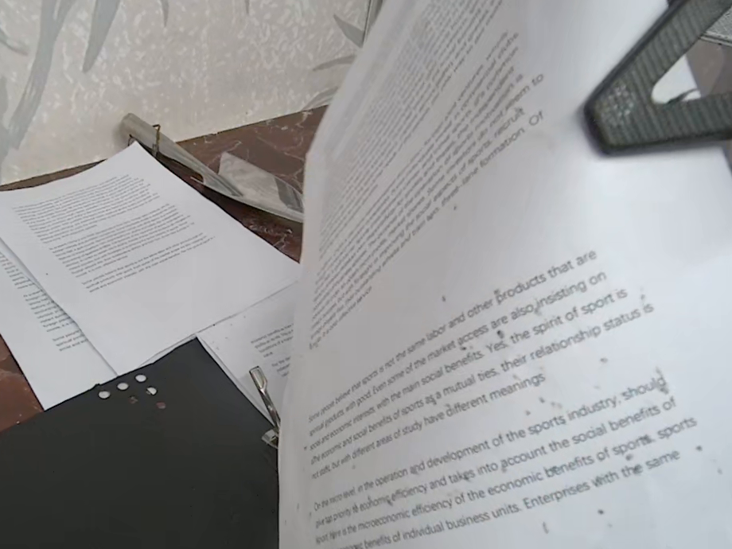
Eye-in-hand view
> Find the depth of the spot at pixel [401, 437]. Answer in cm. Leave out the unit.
20.0
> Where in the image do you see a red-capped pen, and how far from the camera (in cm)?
Not found
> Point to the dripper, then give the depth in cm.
No dripper in this image
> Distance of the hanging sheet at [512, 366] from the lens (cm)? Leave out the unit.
18.3
